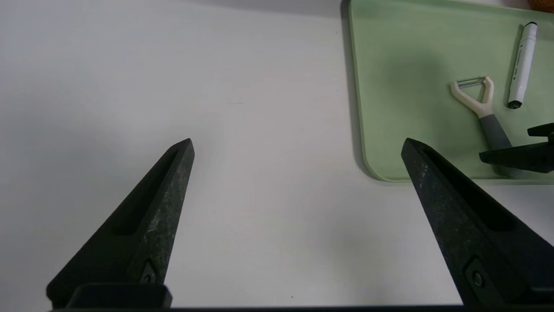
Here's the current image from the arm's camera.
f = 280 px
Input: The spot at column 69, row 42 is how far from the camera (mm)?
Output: 301
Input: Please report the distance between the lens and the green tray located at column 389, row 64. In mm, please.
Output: 371
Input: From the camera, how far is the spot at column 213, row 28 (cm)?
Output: 33.7
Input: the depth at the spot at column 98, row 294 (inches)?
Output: 2.3
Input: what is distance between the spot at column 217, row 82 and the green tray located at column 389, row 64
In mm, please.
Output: 228
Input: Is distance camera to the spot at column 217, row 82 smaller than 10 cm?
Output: no
